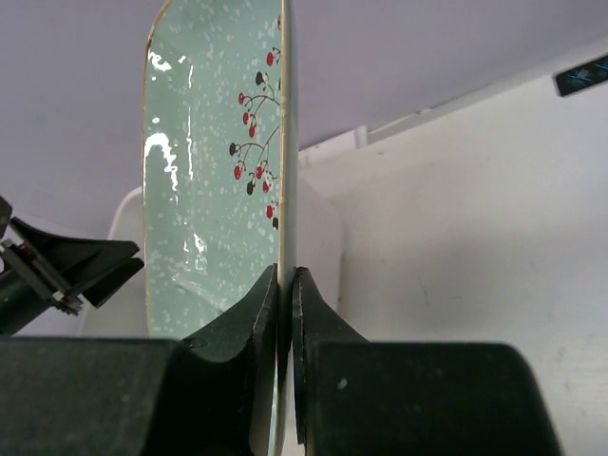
- In terms of depth, which comes first from the camera: the spot at pixel column 231, row 223 or the spot at pixel column 122, row 49? Tell me briefly.
- The nearer one is the spot at pixel column 231, row 223.
- I want to know how far the spot at pixel column 122, row 49 is from the spot at pixel column 93, row 155. A rough figure will do. Tell me briefly.
- ~264 mm
- What distance separates the spot at pixel column 506, row 269 from the camera? A rough figure will do. Tell me briefly.
- 354 mm from the camera.
- The spot at pixel column 93, row 155 vs the spot at pixel column 49, row 212, which is nearer the lens? Tell me briefly.
- The spot at pixel column 93, row 155 is nearer the lens.
- From this vantage point, how far off is the spot at pixel column 139, row 178? A rough figure will do. Tell me briefly.
- Depth: 715 mm.
